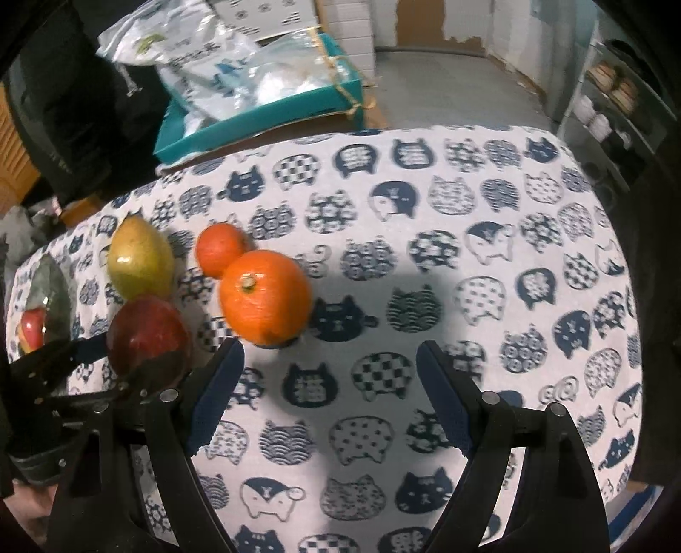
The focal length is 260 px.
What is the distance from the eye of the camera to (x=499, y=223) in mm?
184

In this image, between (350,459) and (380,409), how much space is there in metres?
0.042

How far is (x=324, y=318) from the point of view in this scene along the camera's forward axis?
18.8cm

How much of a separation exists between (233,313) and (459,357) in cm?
15.3

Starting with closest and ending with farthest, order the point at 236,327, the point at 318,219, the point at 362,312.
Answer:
1. the point at 236,327
2. the point at 362,312
3. the point at 318,219

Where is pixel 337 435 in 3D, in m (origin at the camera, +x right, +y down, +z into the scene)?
(0.006, 0.108, 0.154)

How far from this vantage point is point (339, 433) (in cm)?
15.5

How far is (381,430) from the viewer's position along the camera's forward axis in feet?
0.497

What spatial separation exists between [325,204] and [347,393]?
0.482 feet

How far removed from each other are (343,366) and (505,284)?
0.450ft

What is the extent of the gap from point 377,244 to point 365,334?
0.069 metres

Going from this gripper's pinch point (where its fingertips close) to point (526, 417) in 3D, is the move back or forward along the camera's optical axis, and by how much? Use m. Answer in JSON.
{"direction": "back", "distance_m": 0.069}

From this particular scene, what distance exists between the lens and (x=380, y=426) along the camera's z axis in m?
0.153

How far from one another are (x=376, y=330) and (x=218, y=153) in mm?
368

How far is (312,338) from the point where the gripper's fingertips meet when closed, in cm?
5.7

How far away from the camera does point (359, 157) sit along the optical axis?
21.0 centimetres

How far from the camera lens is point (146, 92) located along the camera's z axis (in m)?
0.334

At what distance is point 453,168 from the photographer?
7.85 inches

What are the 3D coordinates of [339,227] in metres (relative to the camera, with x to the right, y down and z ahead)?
(0.009, -0.038, 0.206)

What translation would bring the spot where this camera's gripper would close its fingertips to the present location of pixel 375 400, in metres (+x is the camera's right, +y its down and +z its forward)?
(0.030, 0.048, 0.031)

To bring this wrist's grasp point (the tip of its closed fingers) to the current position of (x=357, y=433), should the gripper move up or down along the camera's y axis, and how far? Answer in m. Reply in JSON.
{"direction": "down", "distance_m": 0.070}

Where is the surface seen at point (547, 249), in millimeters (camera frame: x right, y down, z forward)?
(182, -22, 162)

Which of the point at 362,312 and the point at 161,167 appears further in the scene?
the point at 161,167

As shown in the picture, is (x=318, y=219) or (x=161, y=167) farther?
(x=161, y=167)

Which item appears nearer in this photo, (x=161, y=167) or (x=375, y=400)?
(x=375, y=400)

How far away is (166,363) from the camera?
0.132 metres

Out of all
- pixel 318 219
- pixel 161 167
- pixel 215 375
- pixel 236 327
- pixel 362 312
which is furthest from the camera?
pixel 161 167
